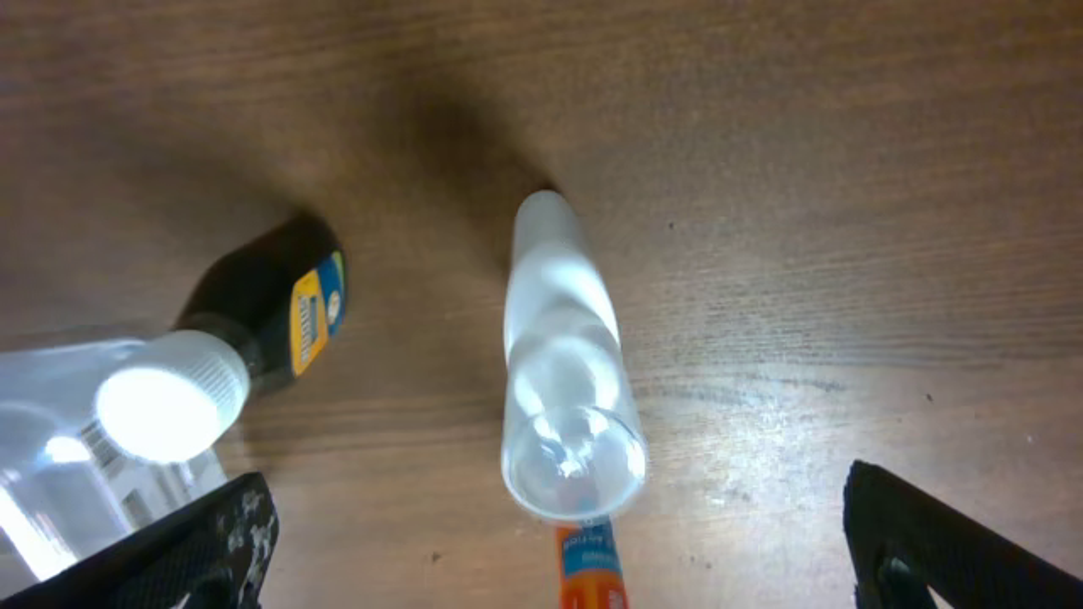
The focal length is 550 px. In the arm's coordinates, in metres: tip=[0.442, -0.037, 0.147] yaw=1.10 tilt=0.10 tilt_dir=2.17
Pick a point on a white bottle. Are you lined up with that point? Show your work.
White bottle: pixel (572, 450)
Going straight down, the gripper lands at: (531, 424)
Gap right in the image: about 0.009 m
Gap up in the image: about -0.006 m
Image right, in the arm's axes = (cos(yaw), sin(yaw)) = (cos(1.10), sin(1.10)) = (0.454, 0.891)
Image up, in the arm's axes = (-sin(yaw), cos(yaw)) = (-0.891, 0.454)
Move = gap right * image right + gap up * image up = 0.009 * (0.454, 0.891) + (-0.006) * (-0.891, 0.454) = (0.009, 0.005) m
New position = tip + move = (0.442, -0.037) + (0.009, 0.005) = (0.451, -0.032) m
Distance to move = sqrt(0.009^2 + 0.005^2) = 0.010 m
Lined up (within 0.02 m)? 0.010 < 0.02, so yes
